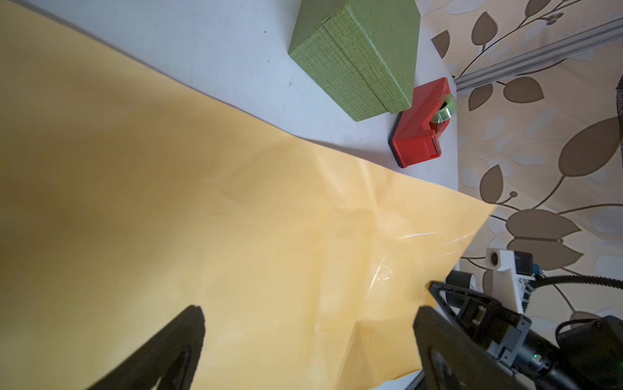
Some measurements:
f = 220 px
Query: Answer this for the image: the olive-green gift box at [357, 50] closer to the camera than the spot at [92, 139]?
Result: No
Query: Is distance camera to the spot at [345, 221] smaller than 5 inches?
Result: No
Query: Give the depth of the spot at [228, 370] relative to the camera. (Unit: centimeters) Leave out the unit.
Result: 16.7
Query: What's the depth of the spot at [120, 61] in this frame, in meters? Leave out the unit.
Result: 0.131
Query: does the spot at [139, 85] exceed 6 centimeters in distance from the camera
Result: Yes
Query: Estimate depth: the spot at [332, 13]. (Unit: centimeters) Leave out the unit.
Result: 17.9
